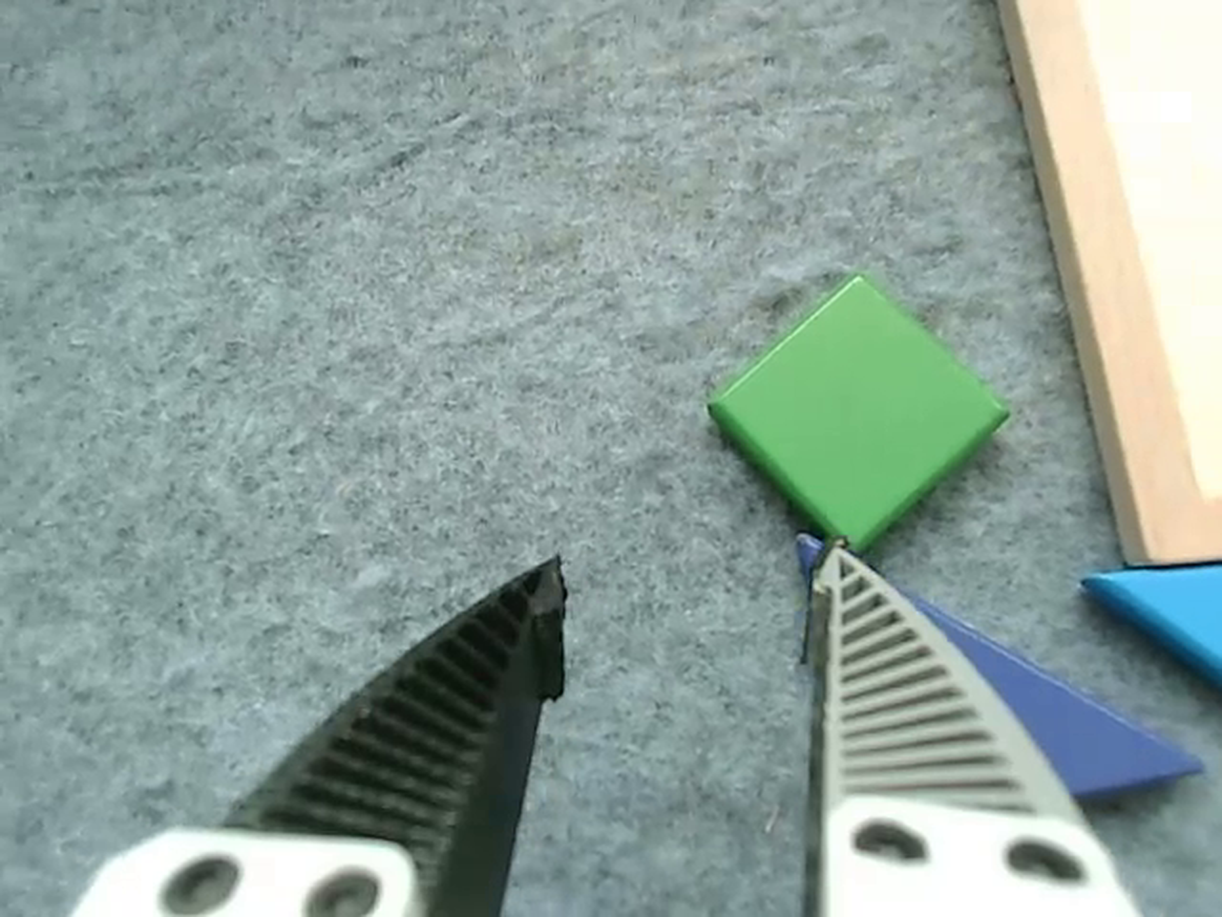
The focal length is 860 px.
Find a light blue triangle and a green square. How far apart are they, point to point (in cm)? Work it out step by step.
Light blue triangle: at (1173, 602), depth ≈ 12.9 cm
Green square: at (860, 411), depth ≈ 14.1 cm
Offset in the image plane ≈ 5.2 cm
Depth offset = 14.1 - 12.9 = 1.2 cm
Distance = sqrt(offset in the image plane^2 + depth offset^2) = sqrt(5.2^2 + 1.2^2) = 5.3 cm
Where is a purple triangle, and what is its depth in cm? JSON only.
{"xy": [1100, 753], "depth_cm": 12.5}
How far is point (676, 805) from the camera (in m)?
0.143
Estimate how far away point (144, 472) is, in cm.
17.3
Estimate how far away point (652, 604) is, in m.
0.150
